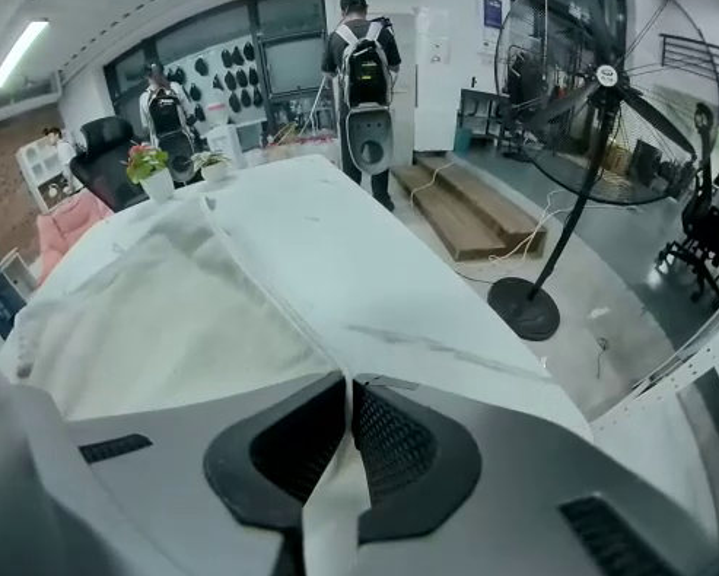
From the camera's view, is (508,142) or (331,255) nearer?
(331,255)

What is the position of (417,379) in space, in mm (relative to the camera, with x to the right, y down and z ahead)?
(35, 56, 128)

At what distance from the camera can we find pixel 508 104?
2.06 metres

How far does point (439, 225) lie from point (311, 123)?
2.37m

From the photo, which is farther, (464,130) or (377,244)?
(464,130)

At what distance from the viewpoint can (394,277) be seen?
19.0 centimetres

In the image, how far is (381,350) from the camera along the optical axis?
0.14 metres

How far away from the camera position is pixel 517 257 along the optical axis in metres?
1.29

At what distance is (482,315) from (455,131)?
2.92 meters

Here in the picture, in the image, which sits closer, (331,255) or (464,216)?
(331,255)

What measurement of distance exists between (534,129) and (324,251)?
4.11 m

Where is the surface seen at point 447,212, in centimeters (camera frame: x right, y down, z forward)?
(67.8, -57.2, 157.3)

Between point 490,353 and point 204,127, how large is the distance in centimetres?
395.0

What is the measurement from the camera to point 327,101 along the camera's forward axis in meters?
2.30

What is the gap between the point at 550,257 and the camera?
0.81m

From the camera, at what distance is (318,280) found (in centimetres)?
19.2

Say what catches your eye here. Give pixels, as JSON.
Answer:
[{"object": "backpack", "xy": [363, 51]}]

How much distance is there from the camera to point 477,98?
195.8 cm
